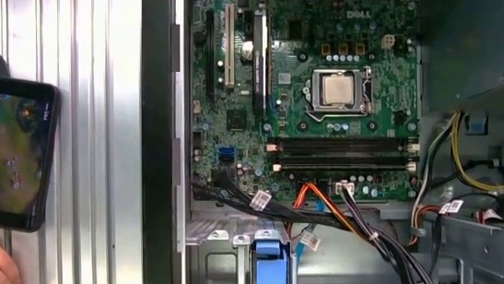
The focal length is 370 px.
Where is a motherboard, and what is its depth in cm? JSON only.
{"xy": [305, 64], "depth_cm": 39.4}
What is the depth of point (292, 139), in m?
0.387
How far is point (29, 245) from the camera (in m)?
0.412
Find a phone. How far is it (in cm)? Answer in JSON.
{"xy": [12, 168], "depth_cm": 40.2}
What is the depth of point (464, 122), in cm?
40.5
